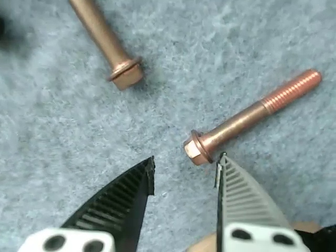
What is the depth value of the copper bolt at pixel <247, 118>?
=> Roughly 4.8 in from the viewpoint.
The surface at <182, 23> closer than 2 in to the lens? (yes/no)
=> no
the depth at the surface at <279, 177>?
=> Roughly 5.7 in.
